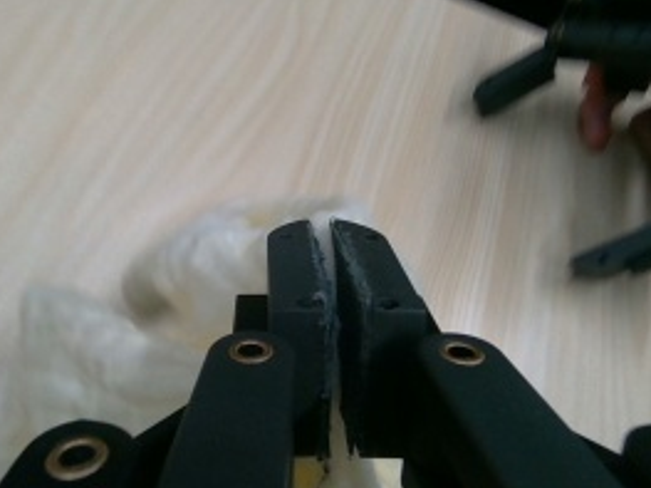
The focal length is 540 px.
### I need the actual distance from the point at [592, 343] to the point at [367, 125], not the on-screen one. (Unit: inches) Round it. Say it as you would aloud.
Five inches

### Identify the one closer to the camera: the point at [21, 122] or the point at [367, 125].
The point at [21, 122]

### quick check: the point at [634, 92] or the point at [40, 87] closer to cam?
The point at [40, 87]

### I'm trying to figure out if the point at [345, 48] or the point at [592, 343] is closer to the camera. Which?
The point at [592, 343]

